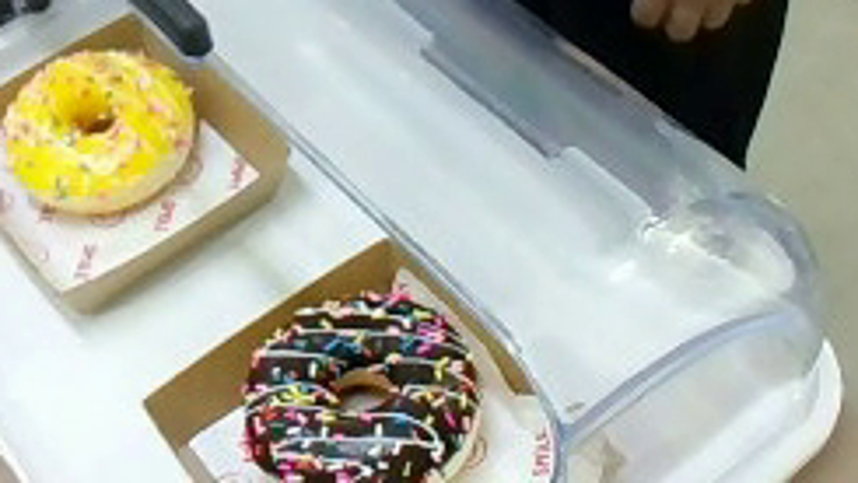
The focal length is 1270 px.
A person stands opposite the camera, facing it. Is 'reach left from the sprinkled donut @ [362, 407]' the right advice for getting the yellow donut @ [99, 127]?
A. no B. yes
A
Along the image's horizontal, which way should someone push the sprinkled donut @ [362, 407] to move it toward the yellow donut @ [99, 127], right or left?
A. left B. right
A
